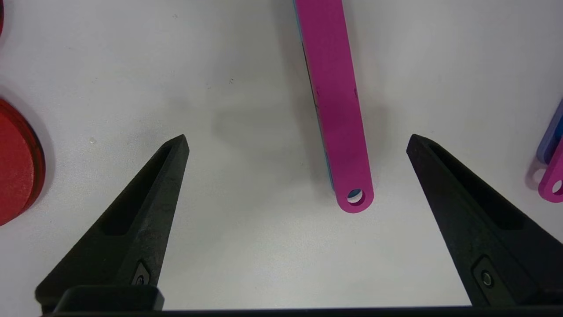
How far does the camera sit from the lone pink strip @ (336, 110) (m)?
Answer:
0.136 metres
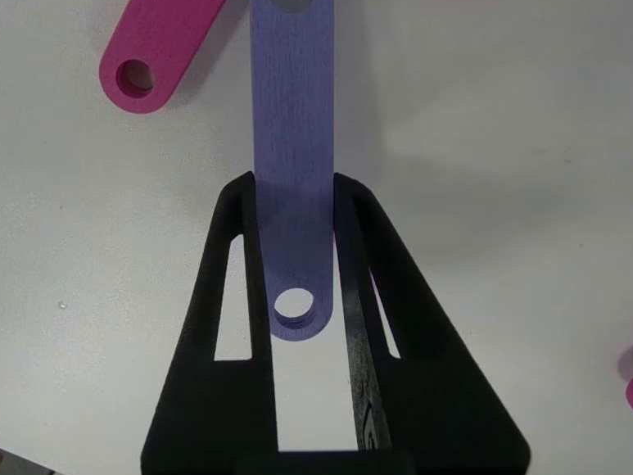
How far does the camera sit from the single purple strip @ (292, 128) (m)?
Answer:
0.112 metres
